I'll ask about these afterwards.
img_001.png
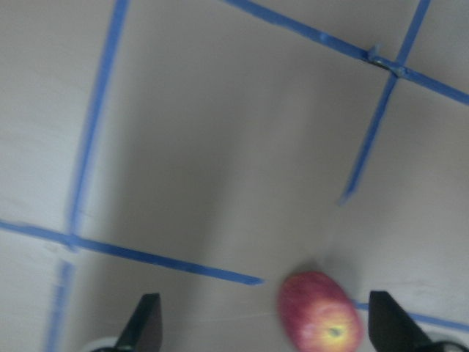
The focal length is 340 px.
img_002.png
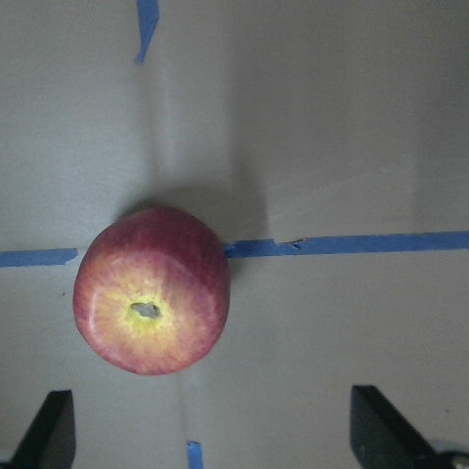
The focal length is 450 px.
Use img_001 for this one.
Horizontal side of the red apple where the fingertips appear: left
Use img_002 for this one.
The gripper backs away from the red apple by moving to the right.
